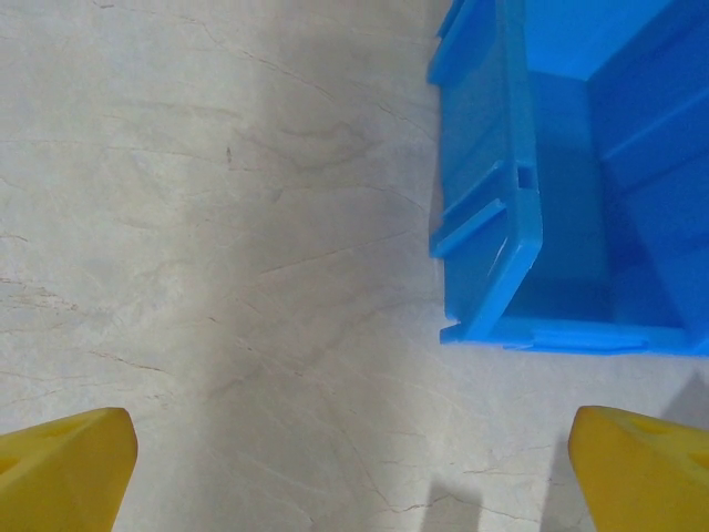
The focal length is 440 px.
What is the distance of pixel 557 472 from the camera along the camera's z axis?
27.3cm

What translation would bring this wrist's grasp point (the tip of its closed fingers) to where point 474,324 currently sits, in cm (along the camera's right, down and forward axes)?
(6.3, -0.7, 12.5)

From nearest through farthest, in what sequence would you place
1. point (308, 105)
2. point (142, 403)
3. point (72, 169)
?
point (142, 403)
point (72, 169)
point (308, 105)

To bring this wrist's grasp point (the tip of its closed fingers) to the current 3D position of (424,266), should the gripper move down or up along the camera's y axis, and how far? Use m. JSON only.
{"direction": "up", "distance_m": 0.036}

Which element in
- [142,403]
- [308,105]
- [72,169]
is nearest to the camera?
[142,403]

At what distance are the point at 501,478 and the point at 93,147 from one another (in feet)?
1.067

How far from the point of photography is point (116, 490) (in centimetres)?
8.8

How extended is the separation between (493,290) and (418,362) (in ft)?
0.296

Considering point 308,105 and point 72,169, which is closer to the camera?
point 72,169

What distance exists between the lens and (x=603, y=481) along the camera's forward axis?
83 millimetres

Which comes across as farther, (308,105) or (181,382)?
(308,105)

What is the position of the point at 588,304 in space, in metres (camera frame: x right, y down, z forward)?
(0.170, 0.026, 0.305)

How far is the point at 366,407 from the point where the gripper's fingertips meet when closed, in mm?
176

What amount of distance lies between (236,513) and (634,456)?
219 millimetres

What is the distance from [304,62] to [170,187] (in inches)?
5.22

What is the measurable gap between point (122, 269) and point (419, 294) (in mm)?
183

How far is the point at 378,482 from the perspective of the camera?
25.2 cm

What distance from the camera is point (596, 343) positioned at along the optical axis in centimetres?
24.4

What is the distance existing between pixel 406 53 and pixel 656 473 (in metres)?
0.327

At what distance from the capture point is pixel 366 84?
317 mm

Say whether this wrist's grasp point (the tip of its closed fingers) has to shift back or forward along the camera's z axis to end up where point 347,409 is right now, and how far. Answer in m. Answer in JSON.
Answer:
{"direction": "forward", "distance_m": 0.166}

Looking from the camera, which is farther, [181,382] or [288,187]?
[288,187]

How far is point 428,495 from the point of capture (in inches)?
10.05

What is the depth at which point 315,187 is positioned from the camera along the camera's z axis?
290mm

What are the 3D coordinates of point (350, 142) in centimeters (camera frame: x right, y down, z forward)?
(0.2, -8.7, 30.3)

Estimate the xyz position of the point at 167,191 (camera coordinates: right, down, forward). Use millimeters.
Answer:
(-113, -48, 271)

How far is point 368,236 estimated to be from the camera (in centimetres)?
28.9
